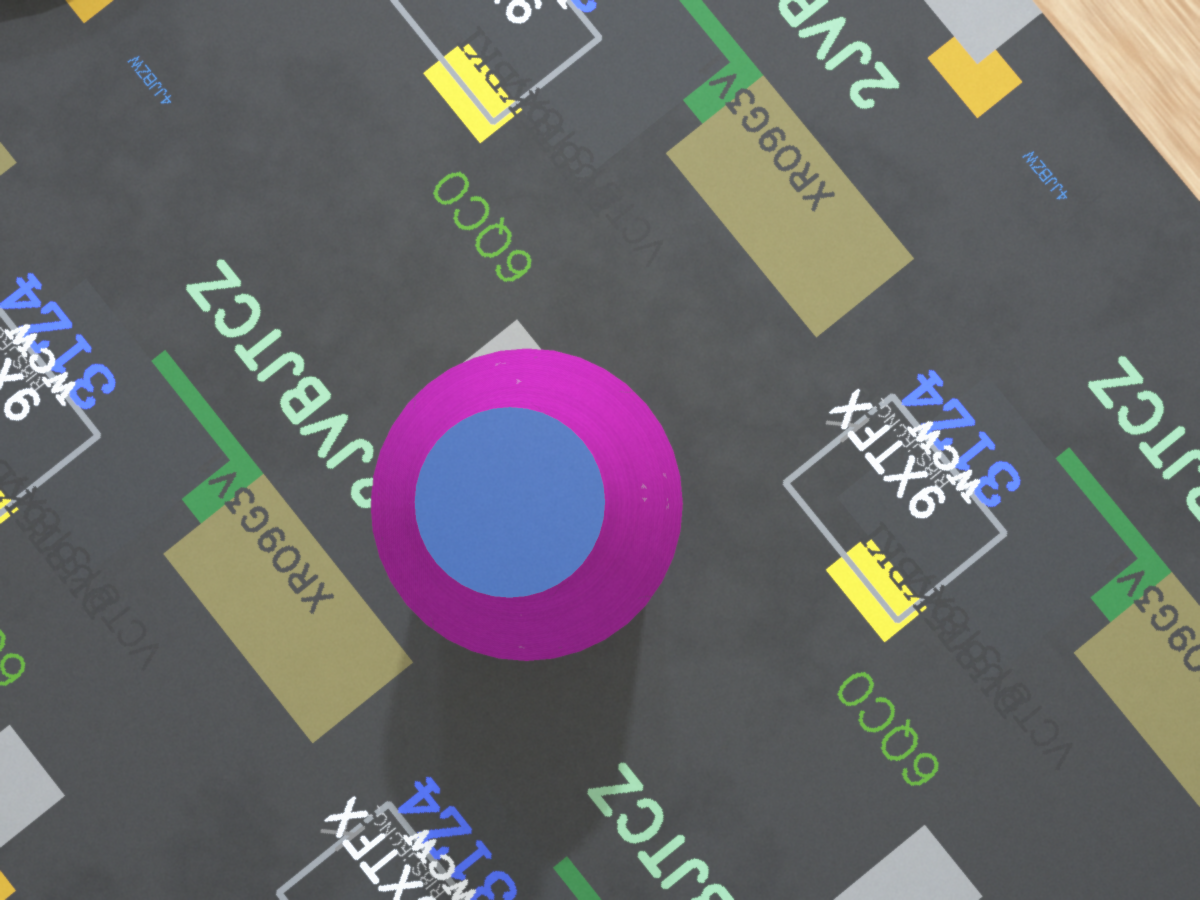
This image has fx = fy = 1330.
Q1. What is the Euclidean distance between the spot at pixel (563, 9) and the bottle seen at (526, 504)? A rough figure will do. Say it as you would aloud.
A1. Twenty-one centimetres.

Q2. Say which is nearer to the lens: the spot at pixel (367, 1) or the bottle seen at (526, 504).
A2. The bottle seen at (526, 504).

Q3. Ranking the spot at pixel (520, 402) and the spot at pixel (302, 50) by distance from the camera, which comes out farther?
A3. The spot at pixel (302, 50).

Q4. Estimate the camera's range to the spot at pixel (581, 470). A rough figure will do. Say it as you would aloud.
A4. Twenty-one centimetres.

Q5. If I drew a straight line from the spot at pixel (455, 389) to the spot at pixel (520, 402), how long would it be? A rough figure will do. Say it as you would aloud.
A5. Two centimetres.

